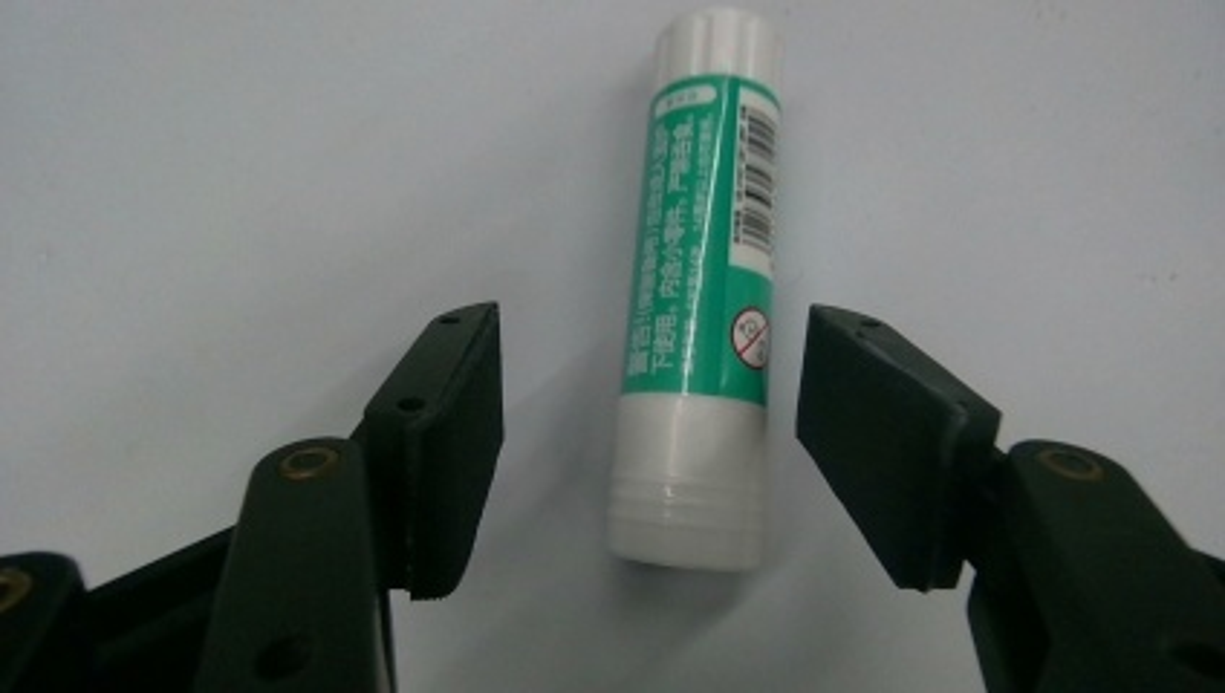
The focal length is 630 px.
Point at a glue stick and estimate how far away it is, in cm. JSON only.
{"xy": [686, 498], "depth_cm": 9.5}
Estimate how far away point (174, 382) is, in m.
0.123
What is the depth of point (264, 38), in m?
0.139
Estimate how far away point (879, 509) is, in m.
0.080
